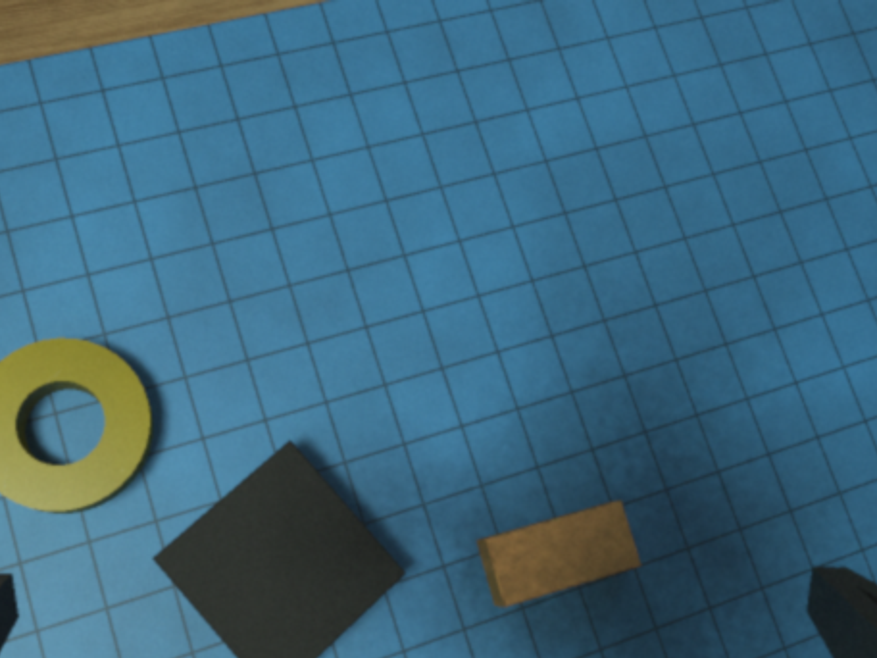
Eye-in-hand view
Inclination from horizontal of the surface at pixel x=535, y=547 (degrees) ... 0 deg
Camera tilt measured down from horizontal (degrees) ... 71 deg
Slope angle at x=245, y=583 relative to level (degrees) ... 0 deg
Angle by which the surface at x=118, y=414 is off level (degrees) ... 0 deg
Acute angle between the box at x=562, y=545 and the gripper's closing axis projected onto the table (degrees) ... 15 deg
